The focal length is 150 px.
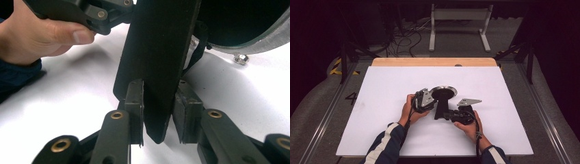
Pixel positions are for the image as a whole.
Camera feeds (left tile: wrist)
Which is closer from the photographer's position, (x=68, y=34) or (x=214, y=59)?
(x=68, y=34)

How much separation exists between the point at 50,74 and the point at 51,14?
0.128 meters

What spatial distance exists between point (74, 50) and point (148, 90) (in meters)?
0.203

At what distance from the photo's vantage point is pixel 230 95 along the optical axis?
0.131m

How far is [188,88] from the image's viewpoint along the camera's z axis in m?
0.084

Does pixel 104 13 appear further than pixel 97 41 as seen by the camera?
No

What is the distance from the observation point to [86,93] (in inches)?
7.19

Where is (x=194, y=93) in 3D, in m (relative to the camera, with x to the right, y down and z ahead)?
(0.026, 0.006, 0.078)

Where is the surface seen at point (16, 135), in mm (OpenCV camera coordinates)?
(-151, 63, 173)

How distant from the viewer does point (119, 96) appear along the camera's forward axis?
0.141 meters

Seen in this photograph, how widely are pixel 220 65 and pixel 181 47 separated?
0.303ft

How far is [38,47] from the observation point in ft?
0.529

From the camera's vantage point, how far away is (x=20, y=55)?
0.178 meters

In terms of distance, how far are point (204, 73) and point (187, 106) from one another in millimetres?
94

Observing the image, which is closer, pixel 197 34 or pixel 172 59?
pixel 172 59

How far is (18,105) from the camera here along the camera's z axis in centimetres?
20.4

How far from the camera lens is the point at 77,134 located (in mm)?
152
